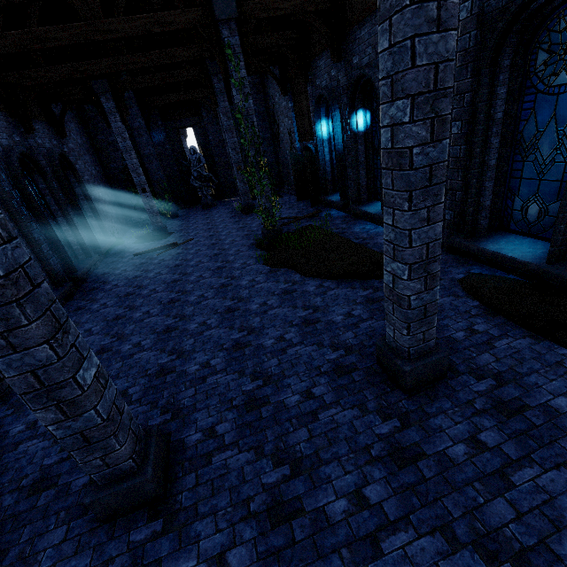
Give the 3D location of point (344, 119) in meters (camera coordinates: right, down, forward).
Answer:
(2.20, -5.95, 10.27)

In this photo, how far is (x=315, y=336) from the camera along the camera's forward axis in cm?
548

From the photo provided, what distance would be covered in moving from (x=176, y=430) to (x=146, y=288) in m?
6.17

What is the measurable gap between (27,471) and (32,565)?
1459mm

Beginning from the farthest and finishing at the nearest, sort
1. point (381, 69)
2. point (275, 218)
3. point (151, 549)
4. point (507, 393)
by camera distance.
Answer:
point (275, 218), point (507, 393), point (151, 549), point (381, 69)

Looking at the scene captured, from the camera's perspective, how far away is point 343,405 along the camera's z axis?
4.02m

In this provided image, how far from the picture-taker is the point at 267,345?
5516 mm

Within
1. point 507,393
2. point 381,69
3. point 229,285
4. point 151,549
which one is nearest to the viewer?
point 381,69

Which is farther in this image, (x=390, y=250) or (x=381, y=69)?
(x=390, y=250)

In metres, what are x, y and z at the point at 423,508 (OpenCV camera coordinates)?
(1.39, 2.24, 2.81)

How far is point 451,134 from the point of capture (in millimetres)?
6312

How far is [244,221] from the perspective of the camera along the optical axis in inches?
579

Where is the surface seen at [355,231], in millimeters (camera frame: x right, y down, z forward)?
(2599, -1865, 10203)

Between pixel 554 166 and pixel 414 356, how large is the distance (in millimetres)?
4533

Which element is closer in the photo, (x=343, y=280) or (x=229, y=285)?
(x=343, y=280)

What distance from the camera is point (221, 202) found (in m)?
21.6

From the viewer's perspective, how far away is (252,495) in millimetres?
3215

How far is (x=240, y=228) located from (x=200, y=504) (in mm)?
11773

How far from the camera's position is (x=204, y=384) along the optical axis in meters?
4.91

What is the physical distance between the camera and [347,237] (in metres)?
9.81

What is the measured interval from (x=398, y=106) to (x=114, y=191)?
19.8 meters

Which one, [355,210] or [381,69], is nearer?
[381,69]

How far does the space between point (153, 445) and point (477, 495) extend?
358 cm
